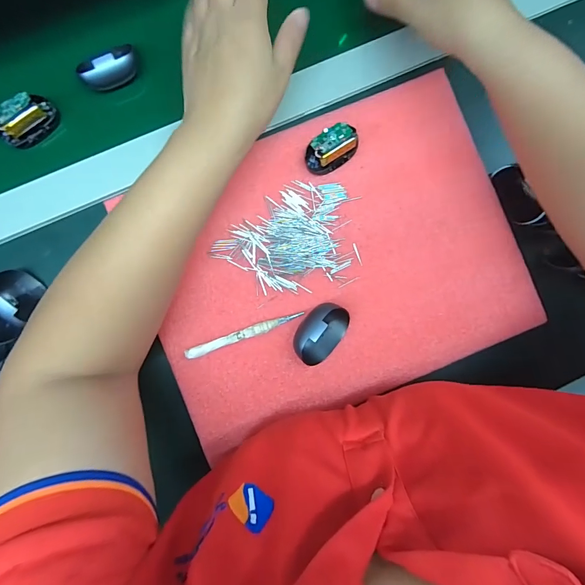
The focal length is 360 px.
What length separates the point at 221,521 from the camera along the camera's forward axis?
204mm

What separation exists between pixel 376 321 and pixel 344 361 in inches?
1.86

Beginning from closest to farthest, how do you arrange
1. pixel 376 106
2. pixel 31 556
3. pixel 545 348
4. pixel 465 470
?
pixel 31 556
pixel 465 470
pixel 376 106
pixel 545 348

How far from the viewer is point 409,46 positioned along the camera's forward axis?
0.34 meters

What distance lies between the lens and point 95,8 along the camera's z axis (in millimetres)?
529

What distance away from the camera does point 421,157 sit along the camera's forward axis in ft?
1.13

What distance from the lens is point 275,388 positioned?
34.2 cm

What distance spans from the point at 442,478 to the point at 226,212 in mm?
260

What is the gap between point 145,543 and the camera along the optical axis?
19.5cm

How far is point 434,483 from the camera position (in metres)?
0.22

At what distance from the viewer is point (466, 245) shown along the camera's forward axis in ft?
1.15

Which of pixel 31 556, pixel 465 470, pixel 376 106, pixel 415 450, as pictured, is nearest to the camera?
pixel 31 556

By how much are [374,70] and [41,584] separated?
43.1 centimetres

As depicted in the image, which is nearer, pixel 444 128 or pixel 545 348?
pixel 444 128

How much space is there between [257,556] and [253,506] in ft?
0.09

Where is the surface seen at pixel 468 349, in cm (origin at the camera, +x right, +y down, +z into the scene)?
(16.6, 5.2, 35.4)

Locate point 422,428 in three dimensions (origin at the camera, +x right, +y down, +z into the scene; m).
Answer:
(0.085, 0.087, 0.247)

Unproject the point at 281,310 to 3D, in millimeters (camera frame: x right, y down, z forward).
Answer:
(-10, 15, 338)

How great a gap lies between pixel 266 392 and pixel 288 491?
0.387 feet

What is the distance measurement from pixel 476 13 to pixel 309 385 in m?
0.33

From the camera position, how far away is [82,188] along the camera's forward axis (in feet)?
1.08

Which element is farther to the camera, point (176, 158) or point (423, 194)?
point (423, 194)

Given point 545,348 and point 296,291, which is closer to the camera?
point 296,291
